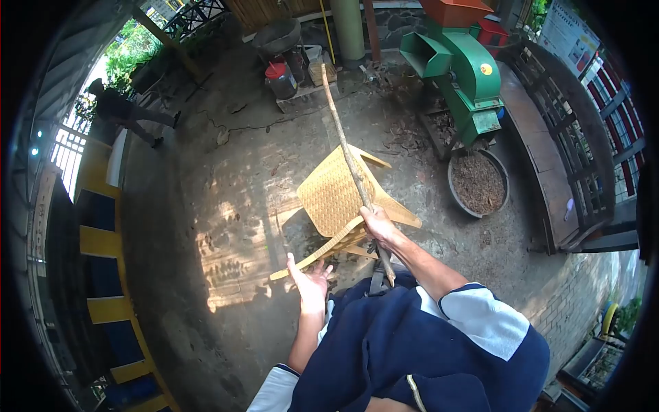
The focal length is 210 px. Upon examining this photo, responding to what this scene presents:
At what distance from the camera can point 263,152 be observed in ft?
6.133

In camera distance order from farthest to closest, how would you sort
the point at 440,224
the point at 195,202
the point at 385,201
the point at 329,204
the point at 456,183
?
the point at 195,202 → the point at 440,224 → the point at 456,183 → the point at 329,204 → the point at 385,201

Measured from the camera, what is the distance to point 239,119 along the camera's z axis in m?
2.005

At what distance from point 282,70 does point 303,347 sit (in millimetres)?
1818

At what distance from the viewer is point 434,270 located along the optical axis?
40.4 centimetres

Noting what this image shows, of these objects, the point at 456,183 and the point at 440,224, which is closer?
the point at 456,183

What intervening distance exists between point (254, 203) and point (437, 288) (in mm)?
1668

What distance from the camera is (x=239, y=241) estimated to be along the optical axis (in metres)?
1.719

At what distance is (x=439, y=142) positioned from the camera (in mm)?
1554

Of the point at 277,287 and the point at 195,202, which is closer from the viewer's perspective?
the point at 277,287

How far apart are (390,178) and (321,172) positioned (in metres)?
0.775

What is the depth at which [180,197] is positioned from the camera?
1.985 meters

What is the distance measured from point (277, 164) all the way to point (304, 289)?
1.503 meters

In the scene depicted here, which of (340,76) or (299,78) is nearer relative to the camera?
(299,78)

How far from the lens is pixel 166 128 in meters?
2.216

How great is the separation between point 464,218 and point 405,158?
2.240 feet

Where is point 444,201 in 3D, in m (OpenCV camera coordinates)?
(0.884, -0.081, 1.497)

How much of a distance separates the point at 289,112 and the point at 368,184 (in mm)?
1399

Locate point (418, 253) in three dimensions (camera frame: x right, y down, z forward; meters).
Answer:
(0.190, 0.093, 0.432)

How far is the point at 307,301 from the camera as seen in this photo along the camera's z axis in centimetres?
48.1

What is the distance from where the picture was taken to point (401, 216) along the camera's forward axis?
988 millimetres

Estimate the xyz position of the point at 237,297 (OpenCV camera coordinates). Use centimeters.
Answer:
(-86.6, 77.9, 166.1)

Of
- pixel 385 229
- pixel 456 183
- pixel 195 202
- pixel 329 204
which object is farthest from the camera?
pixel 195 202
